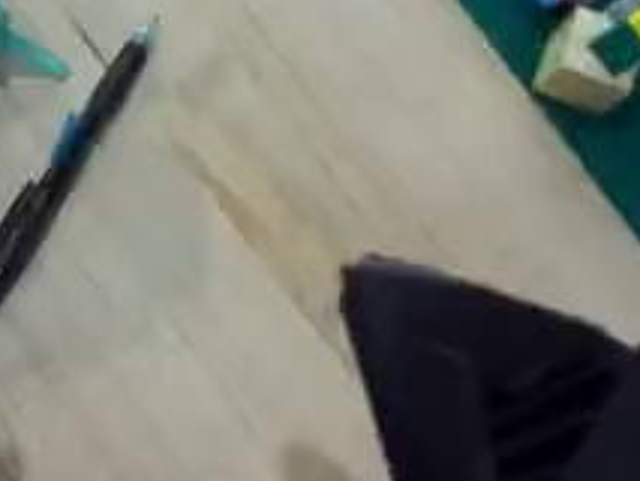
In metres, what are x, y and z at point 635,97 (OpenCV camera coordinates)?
(0.131, -0.062, 0.509)

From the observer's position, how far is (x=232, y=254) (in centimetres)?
45.3

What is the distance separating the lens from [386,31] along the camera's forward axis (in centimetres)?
49.3

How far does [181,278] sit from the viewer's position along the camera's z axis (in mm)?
445

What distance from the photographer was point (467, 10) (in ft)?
1.652

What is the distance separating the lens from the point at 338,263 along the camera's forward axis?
46.3 centimetres

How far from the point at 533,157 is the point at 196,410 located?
0.593 feet

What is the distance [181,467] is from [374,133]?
0.162 m

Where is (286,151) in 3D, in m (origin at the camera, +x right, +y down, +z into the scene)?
(-0.015, -0.037, 0.469)

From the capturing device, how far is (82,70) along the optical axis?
0.456 metres

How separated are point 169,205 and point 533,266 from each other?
0.152 meters

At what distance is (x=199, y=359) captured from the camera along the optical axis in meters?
0.439

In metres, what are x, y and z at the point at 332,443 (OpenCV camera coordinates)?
(0.003, 0.080, 0.444)

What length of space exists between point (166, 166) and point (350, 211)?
0.257ft

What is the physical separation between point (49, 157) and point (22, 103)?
27 mm

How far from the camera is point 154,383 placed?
0.433 m

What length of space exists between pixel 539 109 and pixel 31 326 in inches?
9.30

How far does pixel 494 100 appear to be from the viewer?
0.497 meters
